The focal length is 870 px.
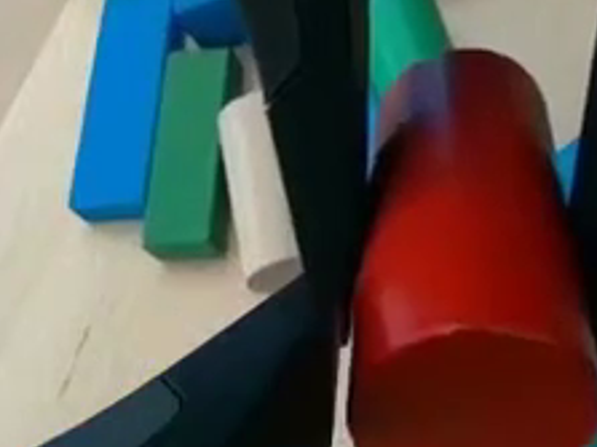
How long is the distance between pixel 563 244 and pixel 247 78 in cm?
23.1

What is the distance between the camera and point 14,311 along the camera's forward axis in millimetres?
316

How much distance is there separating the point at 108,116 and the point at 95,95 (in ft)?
0.04

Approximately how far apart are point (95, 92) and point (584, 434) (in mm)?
260

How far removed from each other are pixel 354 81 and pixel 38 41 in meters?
0.28

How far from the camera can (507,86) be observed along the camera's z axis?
0.13 metres

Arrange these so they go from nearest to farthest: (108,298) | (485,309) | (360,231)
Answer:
(485,309)
(360,231)
(108,298)

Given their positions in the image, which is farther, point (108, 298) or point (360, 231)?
point (108, 298)

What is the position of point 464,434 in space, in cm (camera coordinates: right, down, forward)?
(1.9, 2.4, 10.0)

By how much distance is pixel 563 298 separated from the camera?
0.10 m

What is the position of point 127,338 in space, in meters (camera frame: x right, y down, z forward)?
(-0.056, 0.038, 0.300)

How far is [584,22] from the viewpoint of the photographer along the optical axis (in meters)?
0.29

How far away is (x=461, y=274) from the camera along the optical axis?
9.5 centimetres

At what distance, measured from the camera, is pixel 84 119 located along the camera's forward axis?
32.2cm

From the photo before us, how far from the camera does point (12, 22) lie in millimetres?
368

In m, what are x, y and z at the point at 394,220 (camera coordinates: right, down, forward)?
(0.012, 0.000, 0.107)

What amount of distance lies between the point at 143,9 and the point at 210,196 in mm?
86

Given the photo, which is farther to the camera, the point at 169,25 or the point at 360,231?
the point at 169,25

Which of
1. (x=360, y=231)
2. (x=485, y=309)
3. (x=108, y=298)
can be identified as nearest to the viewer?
(x=485, y=309)

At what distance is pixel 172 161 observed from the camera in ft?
1.00

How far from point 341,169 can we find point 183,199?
19.4 cm

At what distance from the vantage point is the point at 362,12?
10.6 centimetres
